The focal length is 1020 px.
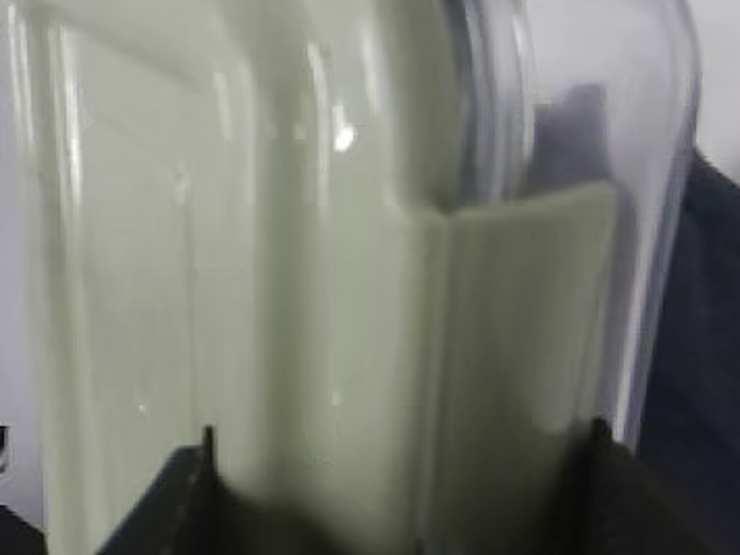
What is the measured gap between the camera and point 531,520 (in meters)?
0.103

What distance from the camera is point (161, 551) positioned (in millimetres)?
89

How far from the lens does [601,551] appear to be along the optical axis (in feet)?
0.303

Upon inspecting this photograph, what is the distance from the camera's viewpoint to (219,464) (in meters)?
0.106

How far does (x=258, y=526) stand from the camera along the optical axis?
10.3 centimetres

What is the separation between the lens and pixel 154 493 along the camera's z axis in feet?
0.330

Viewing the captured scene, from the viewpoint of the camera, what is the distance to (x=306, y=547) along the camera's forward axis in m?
0.100

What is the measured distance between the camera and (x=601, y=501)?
9.8 cm
